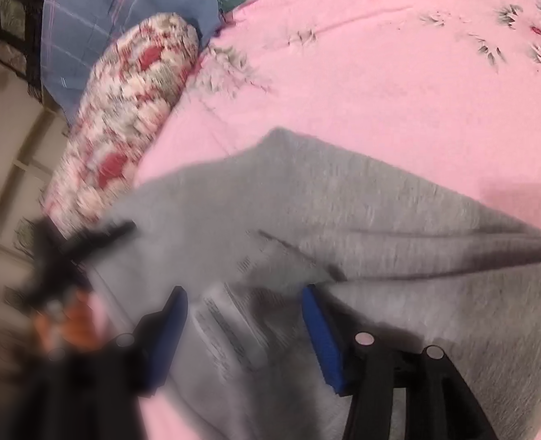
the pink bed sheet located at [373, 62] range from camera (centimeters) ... 20
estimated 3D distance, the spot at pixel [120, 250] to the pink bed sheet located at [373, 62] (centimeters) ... 36
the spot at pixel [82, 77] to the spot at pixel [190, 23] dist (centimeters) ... 81
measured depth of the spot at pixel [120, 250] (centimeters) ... 28
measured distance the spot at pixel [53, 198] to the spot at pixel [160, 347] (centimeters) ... 72
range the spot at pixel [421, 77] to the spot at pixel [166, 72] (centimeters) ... 51
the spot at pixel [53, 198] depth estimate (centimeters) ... 51
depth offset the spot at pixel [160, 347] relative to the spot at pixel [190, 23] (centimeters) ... -41
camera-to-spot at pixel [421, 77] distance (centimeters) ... 17
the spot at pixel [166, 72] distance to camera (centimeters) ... 46
